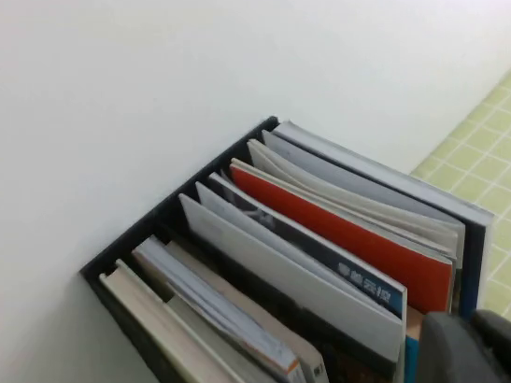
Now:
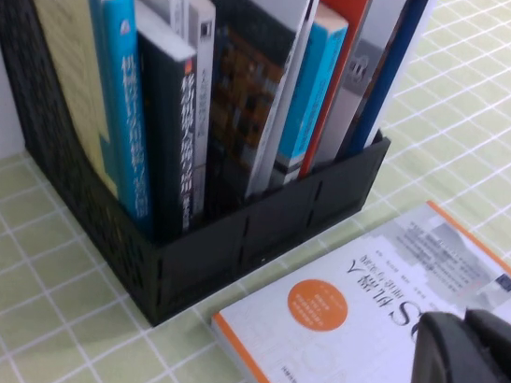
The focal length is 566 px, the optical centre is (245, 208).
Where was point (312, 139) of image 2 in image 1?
out of view
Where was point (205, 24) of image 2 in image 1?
[316, 368]
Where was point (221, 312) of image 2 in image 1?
out of view
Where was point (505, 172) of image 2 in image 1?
out of view
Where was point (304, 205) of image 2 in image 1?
out of view
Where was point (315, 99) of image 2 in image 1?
hidden
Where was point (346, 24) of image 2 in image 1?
hidden
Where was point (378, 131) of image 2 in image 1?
hidden
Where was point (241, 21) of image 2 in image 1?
[343, 345]
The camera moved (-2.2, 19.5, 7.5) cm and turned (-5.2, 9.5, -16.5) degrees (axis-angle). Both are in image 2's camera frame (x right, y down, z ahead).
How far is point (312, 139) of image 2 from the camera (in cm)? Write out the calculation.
Same point in image 1: out of view, so can't triangulate
Depth: about 44.9 cm
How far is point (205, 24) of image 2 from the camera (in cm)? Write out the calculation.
Same point in image 1: (316, 368)
Lens distortion: small
With the camera's turn undone = (316, 368) rotated by (5.2, -9.5, 16.5) degrees = (183, 314)
Parallax in y = 314 - 24 = 290 px
Pixels from centre = 314 - 208 = 106 px
Depth = (focal length * move down - pixels from centre * move ahead) / parallax = (566 * 19.5 - 106 * 7.5) / 290 = (11037 - 795) / 290 = 10242 / 290 = 35.3 cm
